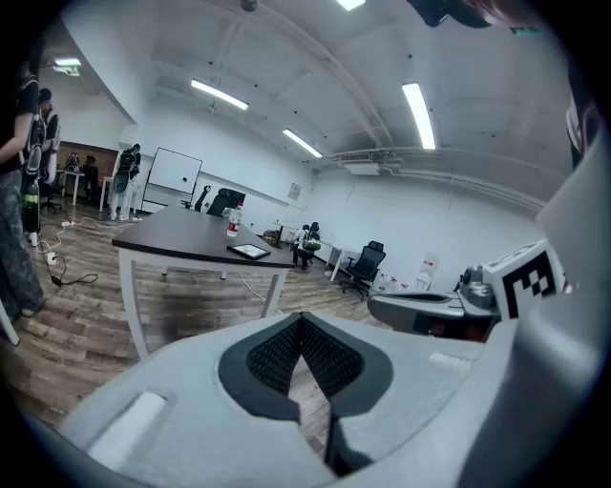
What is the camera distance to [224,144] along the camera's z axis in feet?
10.687

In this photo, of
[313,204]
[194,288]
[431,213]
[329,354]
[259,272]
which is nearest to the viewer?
[329,354]

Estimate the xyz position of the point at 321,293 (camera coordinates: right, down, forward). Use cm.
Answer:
(32.6, 87.2, 230.4)

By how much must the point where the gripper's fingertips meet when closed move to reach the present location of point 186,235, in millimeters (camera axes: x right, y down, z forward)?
(-562, -78, 476)

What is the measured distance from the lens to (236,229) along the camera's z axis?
35.62 inches

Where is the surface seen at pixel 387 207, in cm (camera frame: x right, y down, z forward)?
(215.7, -85.4, 327.6)

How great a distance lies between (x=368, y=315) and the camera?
1966 millimetres

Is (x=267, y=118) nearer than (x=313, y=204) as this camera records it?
Yes

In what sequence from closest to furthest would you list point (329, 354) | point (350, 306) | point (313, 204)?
point (329, 354) < point (350, 306) < point (313, 204)

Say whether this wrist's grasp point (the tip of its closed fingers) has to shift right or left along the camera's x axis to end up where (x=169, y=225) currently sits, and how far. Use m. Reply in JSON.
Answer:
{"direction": "left", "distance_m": 0.726}

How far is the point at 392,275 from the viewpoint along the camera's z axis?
2.846 metres

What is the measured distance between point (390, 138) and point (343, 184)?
2109mm

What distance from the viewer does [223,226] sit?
3.615 feet

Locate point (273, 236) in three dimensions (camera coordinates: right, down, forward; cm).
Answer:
(-95.3, -14.0, 481.3)

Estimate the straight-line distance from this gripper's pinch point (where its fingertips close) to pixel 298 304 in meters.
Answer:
1.813

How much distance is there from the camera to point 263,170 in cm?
420.2

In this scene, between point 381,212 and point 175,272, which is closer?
point 175,272

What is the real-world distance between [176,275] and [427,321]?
1986 mm

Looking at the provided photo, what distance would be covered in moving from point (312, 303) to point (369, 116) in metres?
3.628

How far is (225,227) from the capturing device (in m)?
1.111

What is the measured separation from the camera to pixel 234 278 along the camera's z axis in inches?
71.22

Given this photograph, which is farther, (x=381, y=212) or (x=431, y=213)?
(x=381, y=212)

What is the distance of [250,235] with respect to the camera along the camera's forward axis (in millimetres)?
1118

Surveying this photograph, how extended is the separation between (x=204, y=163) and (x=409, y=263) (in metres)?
5.520

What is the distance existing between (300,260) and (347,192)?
2.579m

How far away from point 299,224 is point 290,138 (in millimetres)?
3066

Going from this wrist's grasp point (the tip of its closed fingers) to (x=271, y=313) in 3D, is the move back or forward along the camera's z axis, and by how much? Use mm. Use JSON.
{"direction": "forward", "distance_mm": 729}
